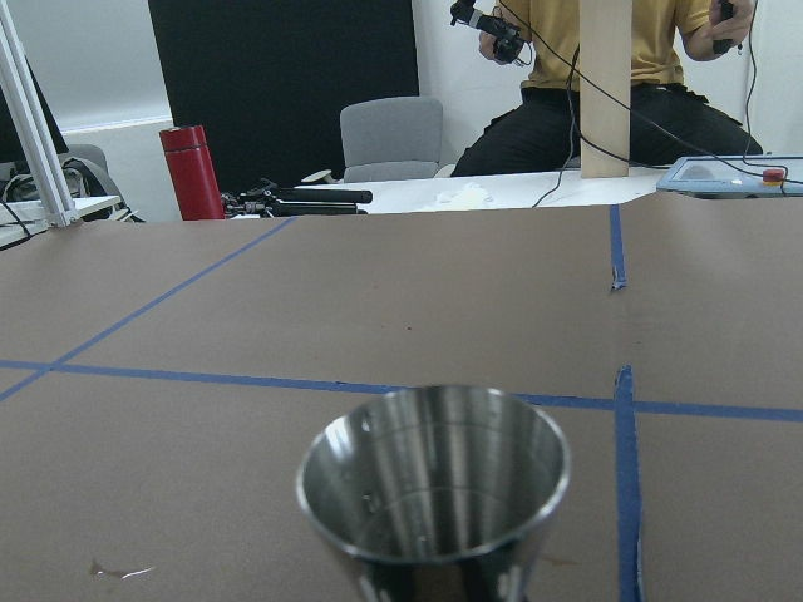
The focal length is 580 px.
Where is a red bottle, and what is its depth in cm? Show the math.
Location: (188, 169)
Edges: (172, 180), (213, 169)
Apparent span = sqrt((213 - 172)^2 + (180 - 169)^2) = 42 px
Real span: about 6.2 cm
Distance = focal length * real span / apparent span = 580 * 6.2 / 42 = 85.6 cm
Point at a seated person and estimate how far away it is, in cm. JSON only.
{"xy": [653, 53], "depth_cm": 148.7}
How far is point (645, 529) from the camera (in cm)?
23.0
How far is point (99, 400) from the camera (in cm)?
38.1
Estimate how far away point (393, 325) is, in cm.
43.4
